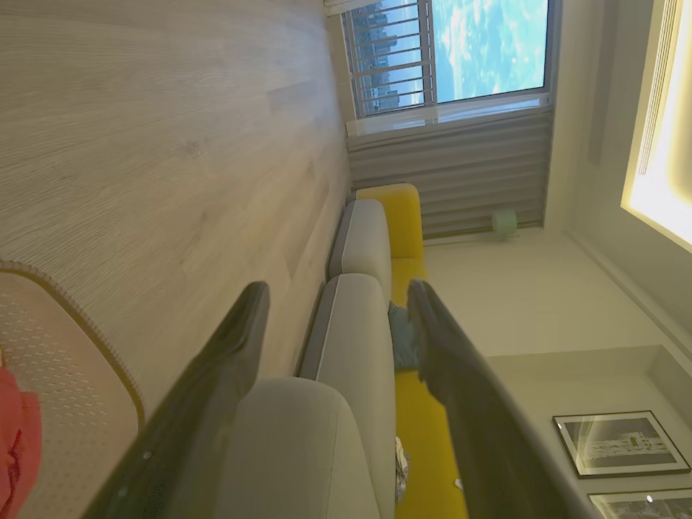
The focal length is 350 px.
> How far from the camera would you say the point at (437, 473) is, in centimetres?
157.8 cm
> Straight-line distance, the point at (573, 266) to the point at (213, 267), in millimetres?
3506 mm
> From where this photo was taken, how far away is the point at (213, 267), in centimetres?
91.5 cm
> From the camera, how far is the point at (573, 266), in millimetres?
3352 mm
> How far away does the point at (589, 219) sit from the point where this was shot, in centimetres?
367.1 cm
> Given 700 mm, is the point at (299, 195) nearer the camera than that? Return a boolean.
false
